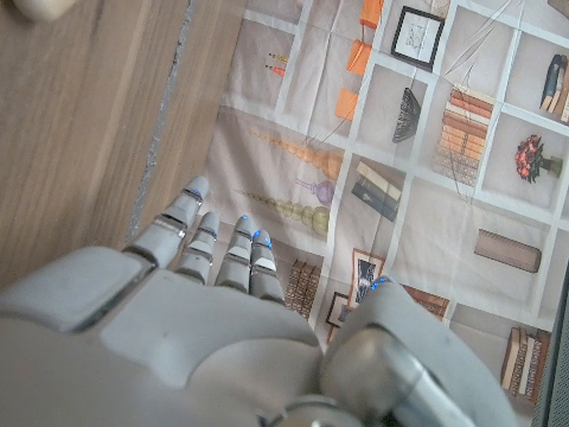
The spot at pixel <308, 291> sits 534mm from the camera.
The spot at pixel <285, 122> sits 539mm from the camera.
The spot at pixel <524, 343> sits 607mm from the camera.
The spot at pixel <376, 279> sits 561mm from the camera.
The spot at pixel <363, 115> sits 565mm from the camera.
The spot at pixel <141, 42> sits 197mm from the camera.
